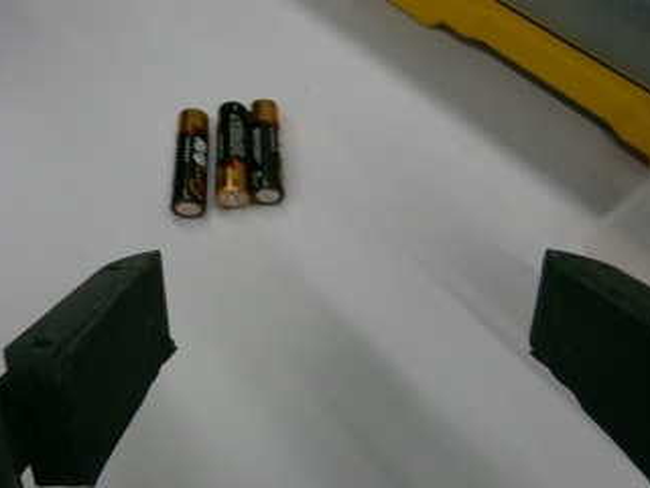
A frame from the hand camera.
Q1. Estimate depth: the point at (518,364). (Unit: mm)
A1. 158

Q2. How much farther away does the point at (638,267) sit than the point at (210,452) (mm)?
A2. 46

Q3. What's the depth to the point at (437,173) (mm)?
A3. 198

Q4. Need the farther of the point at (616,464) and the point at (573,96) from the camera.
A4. point at (573,96)

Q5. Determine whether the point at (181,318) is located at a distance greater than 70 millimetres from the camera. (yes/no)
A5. Yes

